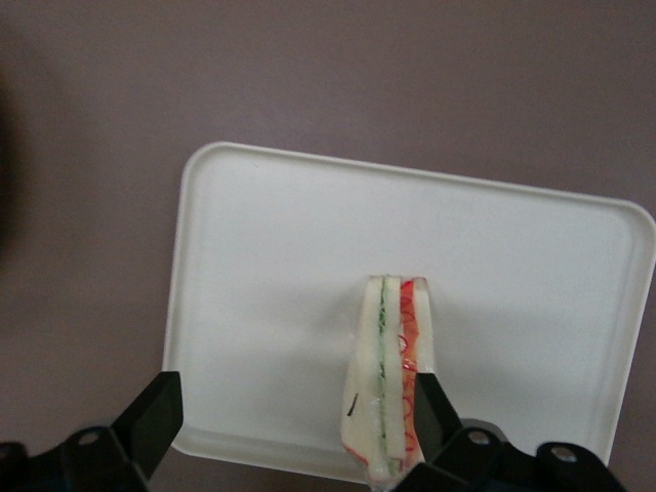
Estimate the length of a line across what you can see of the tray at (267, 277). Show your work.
Actual size ~ 38.9 cm
Edges: (170, 294), (631, 362)
Size in pixels = sqrt((631 - 170)**2 + (362 - 294)**2) = 466 px
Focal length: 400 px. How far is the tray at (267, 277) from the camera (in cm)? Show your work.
Distance from the camera = focal length * actual size / size in pixels = 400 * 38.9 / 466 = 33.4 cm
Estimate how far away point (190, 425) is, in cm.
34.9
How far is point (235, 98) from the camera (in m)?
0.323
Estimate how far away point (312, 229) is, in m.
0.329
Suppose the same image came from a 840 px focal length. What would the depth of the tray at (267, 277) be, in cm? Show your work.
Distance from the camera = focal length * actual size / size in pixels = 840 * 38.9 / 466 = 70.1 cm
